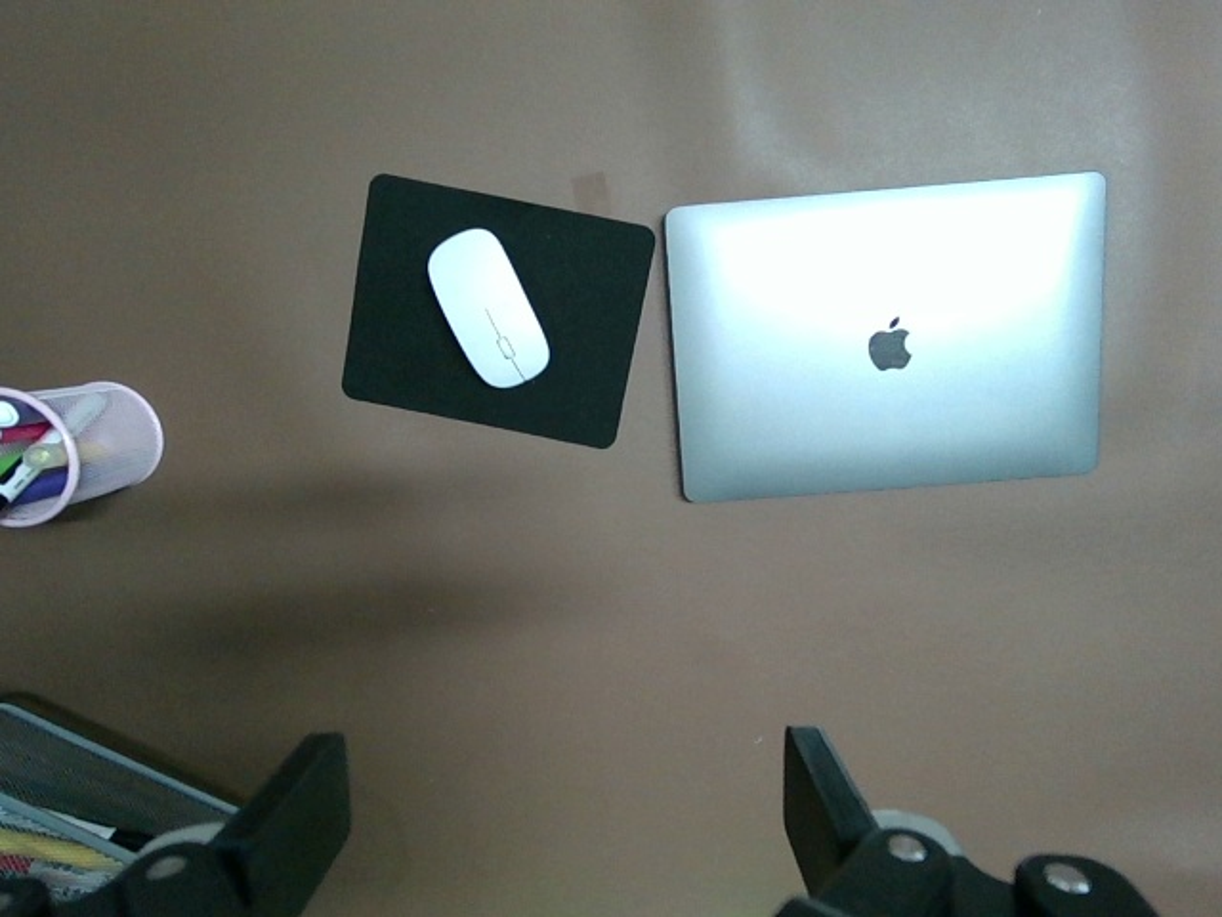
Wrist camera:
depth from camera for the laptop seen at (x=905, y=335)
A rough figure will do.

~0.52 meters

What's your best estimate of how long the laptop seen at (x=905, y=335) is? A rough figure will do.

~0.30 meters

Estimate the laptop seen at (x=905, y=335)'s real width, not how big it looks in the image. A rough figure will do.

~0.21 meters

